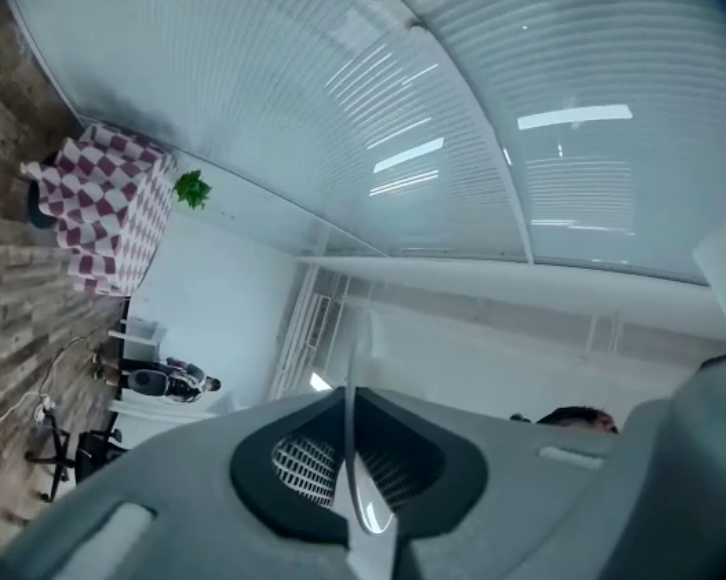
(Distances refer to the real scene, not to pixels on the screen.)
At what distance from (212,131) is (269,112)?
33.5 centimetres

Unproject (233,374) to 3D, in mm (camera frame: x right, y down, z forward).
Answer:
(-2307, 1509, 3207)

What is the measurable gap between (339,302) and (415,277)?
1833mm

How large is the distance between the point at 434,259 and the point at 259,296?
2976 mm

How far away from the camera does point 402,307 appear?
2879 mm

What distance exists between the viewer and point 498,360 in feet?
6.068

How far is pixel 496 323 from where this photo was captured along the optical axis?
1.984 metres

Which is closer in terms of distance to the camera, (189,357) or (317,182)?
(317,182)

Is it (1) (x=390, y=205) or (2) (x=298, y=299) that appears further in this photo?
(2) (x=298, y=299)

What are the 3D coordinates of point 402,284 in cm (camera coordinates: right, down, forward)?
(56.2, -7.8, 290.2)

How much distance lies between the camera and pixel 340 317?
362.7 cm

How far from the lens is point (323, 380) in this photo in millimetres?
2687

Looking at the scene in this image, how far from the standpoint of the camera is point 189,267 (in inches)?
100.46

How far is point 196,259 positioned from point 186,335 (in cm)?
121.5

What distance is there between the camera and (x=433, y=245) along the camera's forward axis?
132.7cm

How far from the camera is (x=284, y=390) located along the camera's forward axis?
11.164ft

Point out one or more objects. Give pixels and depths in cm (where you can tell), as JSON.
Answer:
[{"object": "small plant", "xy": [190, 188], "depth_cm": 76.9}, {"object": "table", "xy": [113, 207]}]
